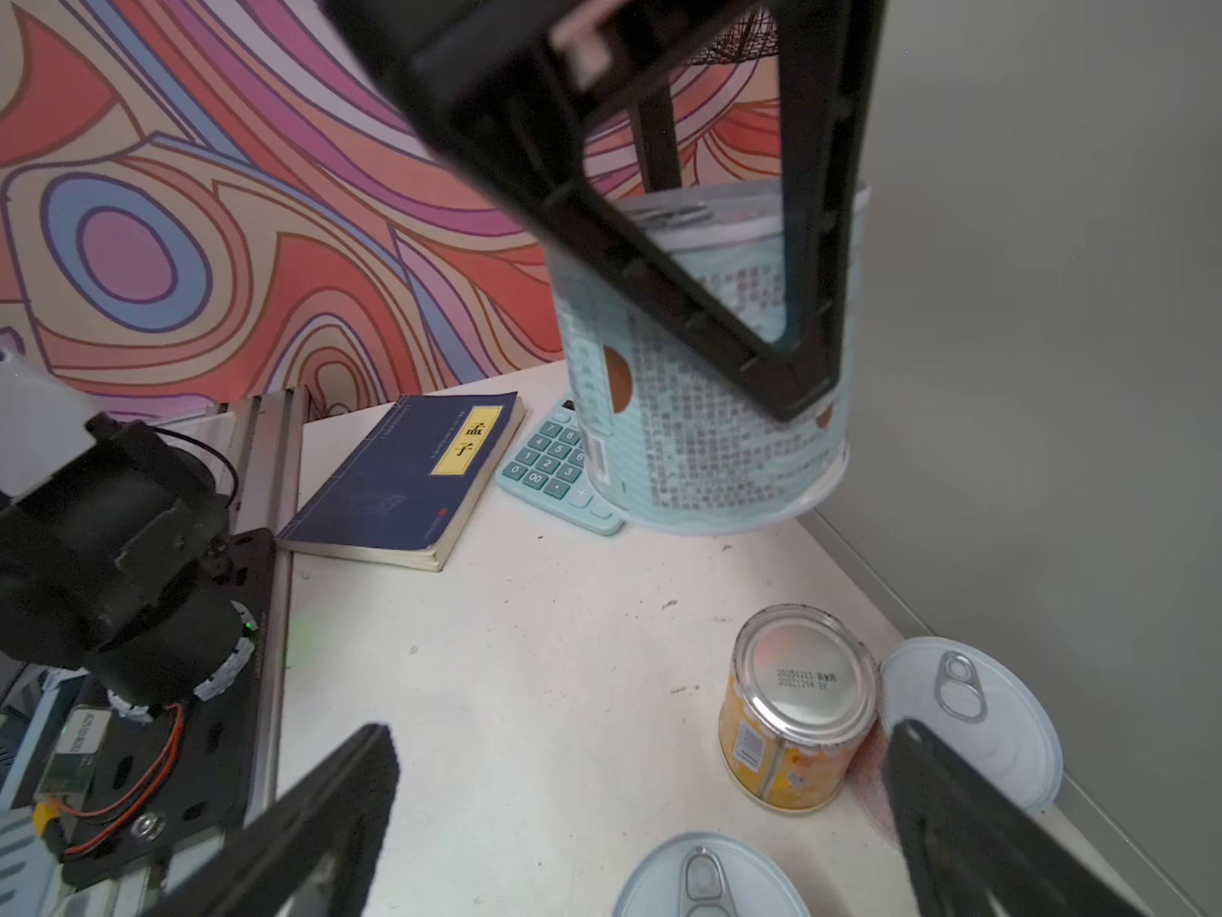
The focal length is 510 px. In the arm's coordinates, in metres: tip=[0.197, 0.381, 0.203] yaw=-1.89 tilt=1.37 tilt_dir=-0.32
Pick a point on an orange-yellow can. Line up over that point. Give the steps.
Orange-yellow can: at (796, 731)
Spot straight below the gripper: below the picture
Error right in the picture ≈ 0.068 m
Error up in the picture ≈ 0.059 m
Picture right, in the arm's axes = (cos(yaw), sin(yaw)) = (cos(-1.89), sin(-1.89)) = (-0.314, -0.949)
Picture up, in the arm's axes = (-sin(yaw), cos(yaw)) = (0.949, -0.314)
Move = error right · picture right + error up · picture up = 0.068 · (-0.314, -0.949) + 0.059 · (0.949, -0.314) = (0.035, -0.083) m
Goal = tip + move = (0.197, 0.381) + (0.035, -0.083) = (0.232, 0.298) m
Length of the move = √(0.035² + (-0.083)²) = 0.090 m
Already lined up (within 0.02 m)? 0.090 ≥ 0.02, so no
